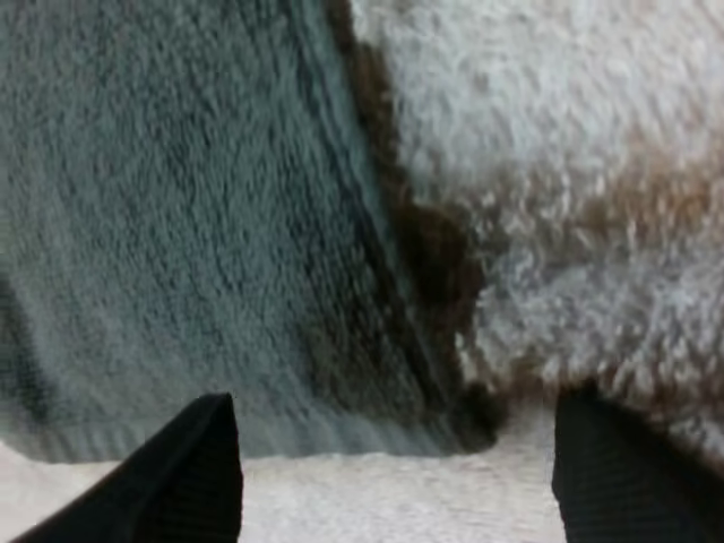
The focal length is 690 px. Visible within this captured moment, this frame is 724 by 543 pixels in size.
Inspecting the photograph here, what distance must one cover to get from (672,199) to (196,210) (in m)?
0.092

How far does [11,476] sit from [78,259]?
0.194 m

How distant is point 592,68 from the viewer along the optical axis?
9.7 cm

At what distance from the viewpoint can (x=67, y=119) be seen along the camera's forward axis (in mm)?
149

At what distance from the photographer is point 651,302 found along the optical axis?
4.08 inches

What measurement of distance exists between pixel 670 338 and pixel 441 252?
0.129 ft

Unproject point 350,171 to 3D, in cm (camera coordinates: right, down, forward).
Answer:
(-0.4, -1.9, 12.0)

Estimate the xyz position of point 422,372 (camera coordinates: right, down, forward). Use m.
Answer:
(0.010, 0.017, 0.133)

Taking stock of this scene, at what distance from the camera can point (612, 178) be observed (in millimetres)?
100

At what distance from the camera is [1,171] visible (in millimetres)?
172

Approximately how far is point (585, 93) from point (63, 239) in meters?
0.126

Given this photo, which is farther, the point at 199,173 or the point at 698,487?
the point at 199,173

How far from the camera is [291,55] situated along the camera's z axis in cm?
11.6

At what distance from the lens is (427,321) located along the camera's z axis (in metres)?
0.128

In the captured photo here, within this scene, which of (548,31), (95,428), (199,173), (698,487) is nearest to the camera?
(698,487)

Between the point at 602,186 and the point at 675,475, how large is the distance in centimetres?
4.3

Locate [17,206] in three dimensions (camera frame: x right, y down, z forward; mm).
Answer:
(-88, -19, 174)

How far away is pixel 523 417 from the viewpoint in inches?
4.99

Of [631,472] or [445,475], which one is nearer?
[631,472]

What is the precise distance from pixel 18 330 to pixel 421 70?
14.9 cm

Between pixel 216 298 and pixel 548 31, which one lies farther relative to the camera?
pixel 216 298

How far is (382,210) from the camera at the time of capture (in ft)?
0.402

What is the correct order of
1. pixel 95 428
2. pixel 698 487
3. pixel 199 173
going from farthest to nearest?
pixel 95 428 → pixel 199 173 → pixel 698 487
